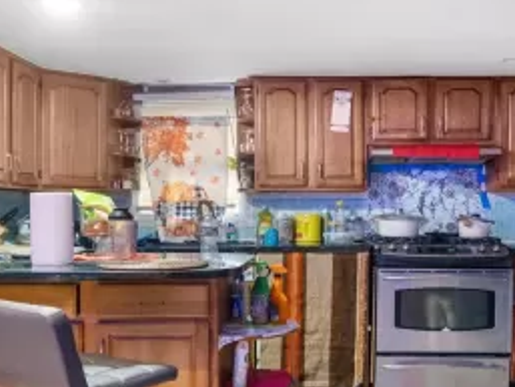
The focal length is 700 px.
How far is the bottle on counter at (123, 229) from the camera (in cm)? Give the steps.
Edge pixels: (121, 207), (124, 258)
True span ~ 22.4 cm
Span in the image = sqrt((124 - 121)**2 + (258 - 207)**2) = 51 px
Depth = focal length * true span / span in the image = 700 * 22.4 / 51 = 307.5 cm
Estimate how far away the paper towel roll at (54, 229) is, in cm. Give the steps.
Edge pixels: (52, 191), (51, 267)
True span ~ 30.8 cm
Span in the image = sqrt((52 - 51)**2 + (267 - 191)**2) = 76 px
Depth = focal length * true span / span in the image = 700 * 30.8 / 76 = 283.7 cm
